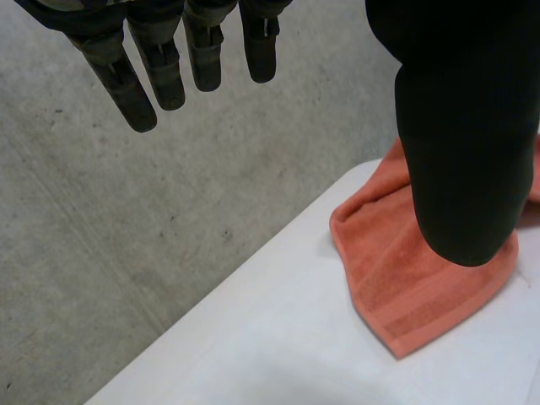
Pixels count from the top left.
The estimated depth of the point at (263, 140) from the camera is 0.779 m.
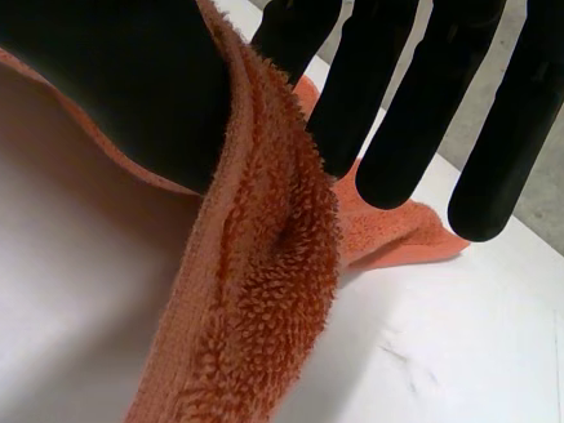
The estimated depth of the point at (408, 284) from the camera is 0.330 m.
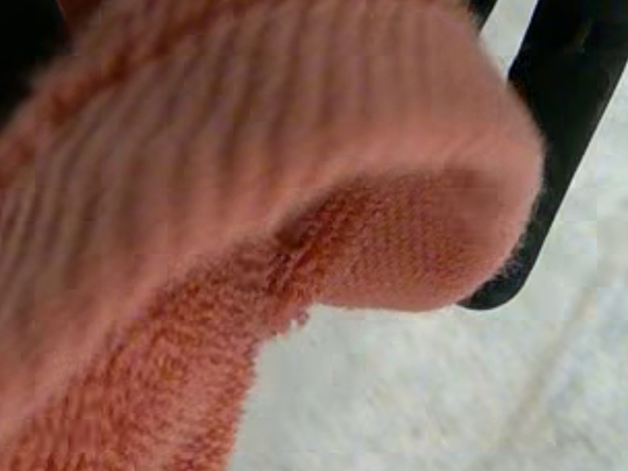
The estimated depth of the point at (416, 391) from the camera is 0.744 m.
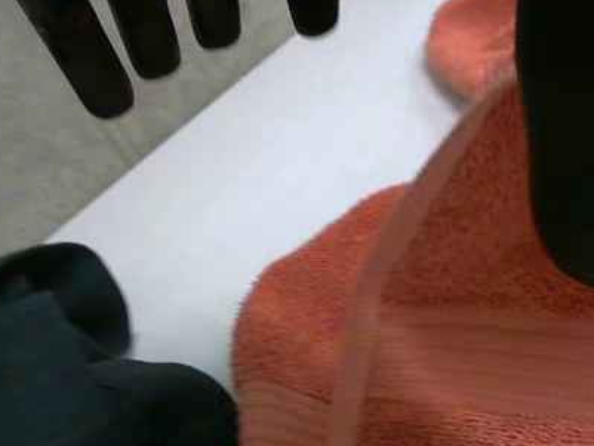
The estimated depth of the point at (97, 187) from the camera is 0.594 m.
